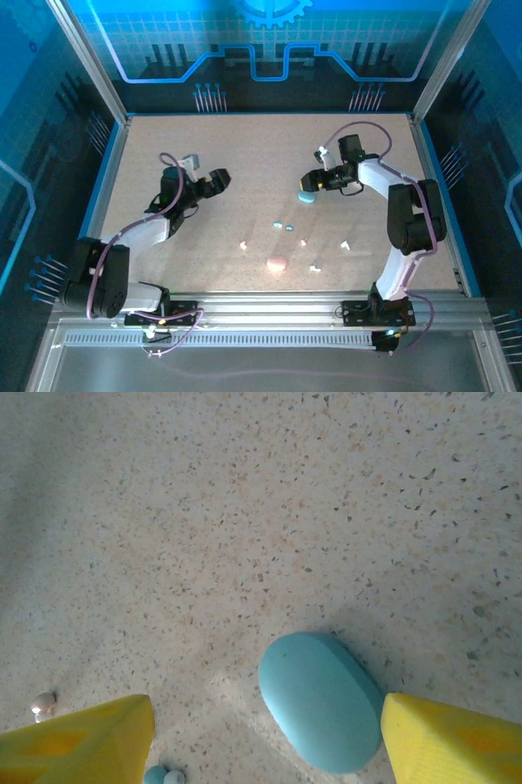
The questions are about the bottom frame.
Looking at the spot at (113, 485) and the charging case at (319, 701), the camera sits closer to the charging case at (319, 701).
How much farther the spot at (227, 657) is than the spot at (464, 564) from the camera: 5.9cm.
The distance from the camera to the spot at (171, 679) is 20.7cm.
